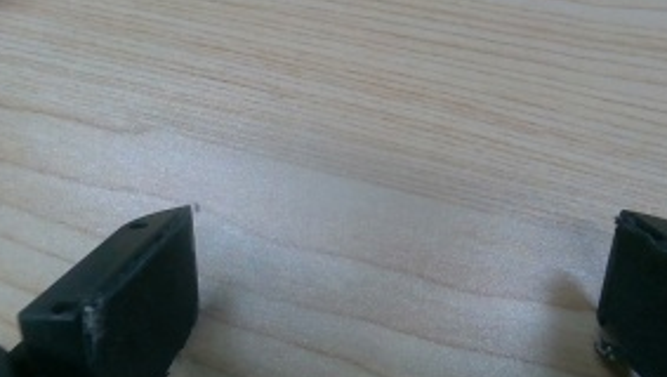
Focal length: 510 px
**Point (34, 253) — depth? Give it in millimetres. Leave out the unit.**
109

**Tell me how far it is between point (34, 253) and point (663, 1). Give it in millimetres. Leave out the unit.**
172

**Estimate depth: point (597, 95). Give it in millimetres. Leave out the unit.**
126

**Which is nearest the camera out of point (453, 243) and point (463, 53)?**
point (453, 243)

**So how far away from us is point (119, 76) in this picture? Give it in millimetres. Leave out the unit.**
133

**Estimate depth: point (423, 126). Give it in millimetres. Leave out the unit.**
123

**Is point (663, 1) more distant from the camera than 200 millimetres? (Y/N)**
N

